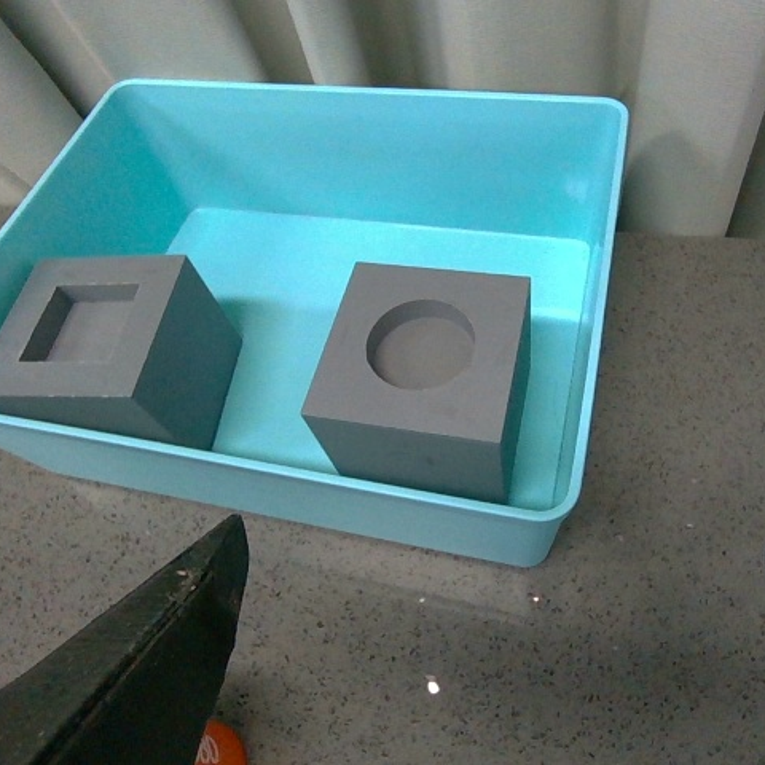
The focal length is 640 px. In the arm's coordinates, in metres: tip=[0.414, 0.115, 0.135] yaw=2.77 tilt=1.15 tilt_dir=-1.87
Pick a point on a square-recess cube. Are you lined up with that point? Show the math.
Square-recess cube: pixel (110, 343)
Spot straight below the gripper: (529, 730)
Error right in the image: about -0.205 m
Error up in the image: about 0.171 m
Image right, in the arm's axes = (cos(yaw), sin(yaw)) = (cos(2.77), sin(2.77)) = (-0.932, 0.363)
Image up, in the arm's axes = (-sin(yaw), cos(yaw)) = (-0.363, -0.932)
Move = error right * image right + error up * image up = -0.205 * (-0.932, 0.363) + 0.171 * (-0.363, -0.932) = (0.129, -0.234) m
Goal = tip + move = (0.414, 0.115) + (0.129, -0.234) = (0.543, -0.119) m
Length of the move = sqrt(0.129^2 + (-0.234)^2) = 0.267 m
Lined up (within 0.02 m)? 0.267 >= 0.02, so no
